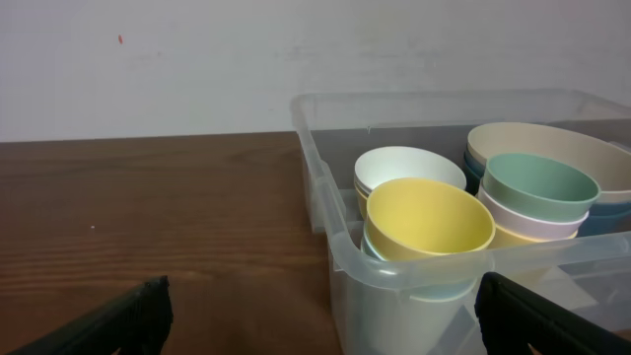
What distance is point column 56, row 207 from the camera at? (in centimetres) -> 40.0 cm
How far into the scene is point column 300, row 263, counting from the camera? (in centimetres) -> 33.0 cm
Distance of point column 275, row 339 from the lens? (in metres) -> 0.257 m
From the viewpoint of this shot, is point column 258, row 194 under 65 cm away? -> yes
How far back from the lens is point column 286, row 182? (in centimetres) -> 46.1 cm
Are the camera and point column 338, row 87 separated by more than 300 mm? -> yes
